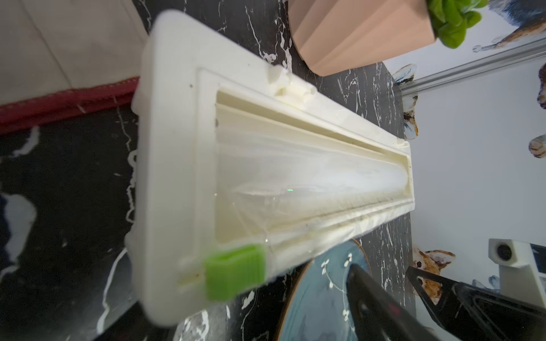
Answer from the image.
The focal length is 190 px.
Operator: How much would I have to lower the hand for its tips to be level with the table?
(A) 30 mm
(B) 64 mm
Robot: B
